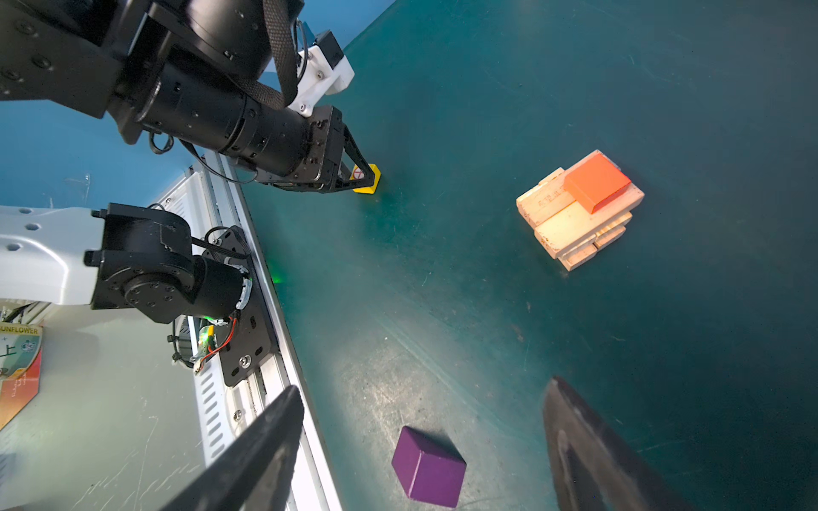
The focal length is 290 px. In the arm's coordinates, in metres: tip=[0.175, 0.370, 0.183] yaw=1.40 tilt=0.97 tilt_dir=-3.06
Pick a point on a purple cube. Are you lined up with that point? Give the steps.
Purple cube: pixel (430, 471)
Where the gripper would land if it went straight down: (479, 389)
Error right in the picture ≈ -0.038 m
Error up in the picture ≈ -0.049 m
Picture right, in the arm's axes = (cos(yaw), sin(yaw)) = (cos(1.40), sin(1.40)) = (0.170, 0.985)
Picture up, in the arm's axes = (-sin(yaw), cos(yaw)) = (-0.985, 0.170)
Move = error right · picture right + error up · picture up = -0.038 · (0.170, 0.985) + (-0.049) · (-0.985, 0.170) = (0.042, -0.046) m
Goal = tip + move = (0.175, 0.370) + (0.042, -0.046) = (0.217, 0.324) m
Distance to move = √(0.042² + (-0.046)²) = 0.062 m
Lined up (within 0.02 m)? 0.062 ≥ 0.02, so no
